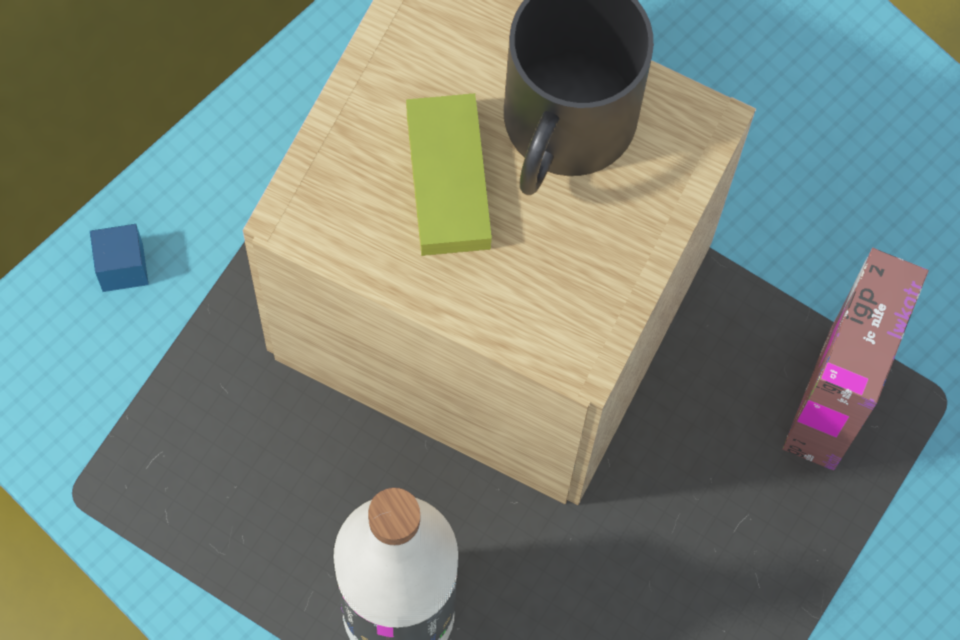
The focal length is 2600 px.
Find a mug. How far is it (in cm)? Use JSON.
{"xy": [577, 71], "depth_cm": 160.6}
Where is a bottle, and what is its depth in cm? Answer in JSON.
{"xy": [396, 570], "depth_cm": 154.2}
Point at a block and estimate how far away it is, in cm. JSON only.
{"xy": [119, 257], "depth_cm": 179.1}
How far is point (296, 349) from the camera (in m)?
1.763
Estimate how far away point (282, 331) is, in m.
1.737
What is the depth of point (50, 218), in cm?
242.6
